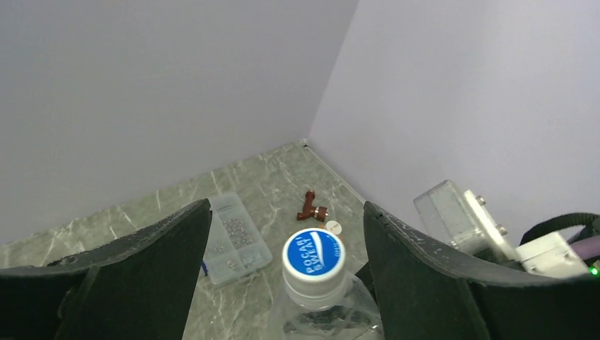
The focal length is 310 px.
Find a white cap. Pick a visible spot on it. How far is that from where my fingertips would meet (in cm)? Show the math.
Where the fingertips would meet: pixel (286, 208), depth ≈ 14.9 cm
White cap: pixel (313, 255), depth ≈ 13.9 cm
Ahead = object depth - fingertip depth = 13.9 - 14.9 = -1.0 cm
Right of the fingertips ≈ 1.3 cm
Down from the fingertips ≈ 2.0 cm
Distance = √(ahead² + right² + down²) = √((-1.0)² + 1.3² + 2.0²) = 2.6 cm
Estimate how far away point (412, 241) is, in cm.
9.4
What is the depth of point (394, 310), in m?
0.098
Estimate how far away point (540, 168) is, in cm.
62.1
